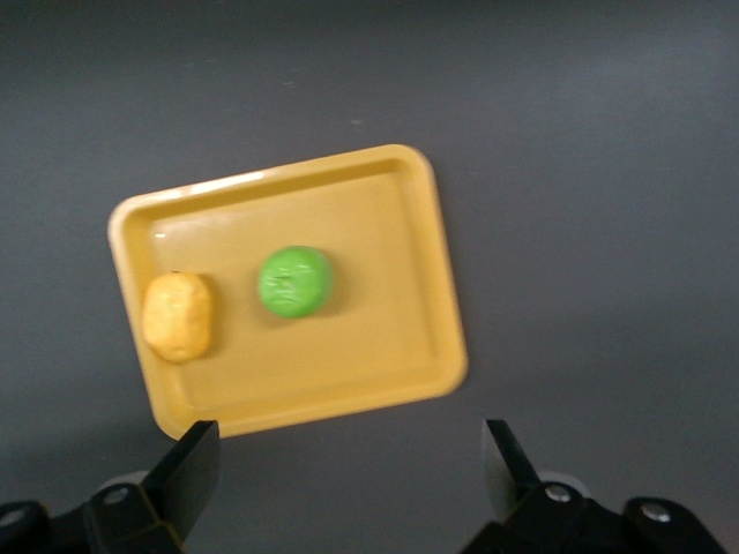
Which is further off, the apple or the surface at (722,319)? surface at (722,319)
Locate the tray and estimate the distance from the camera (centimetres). (433,313), 47.6 cm
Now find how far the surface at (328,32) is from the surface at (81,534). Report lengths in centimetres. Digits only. 47.7
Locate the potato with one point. (179,315)
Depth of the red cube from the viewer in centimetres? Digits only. red cube not visible
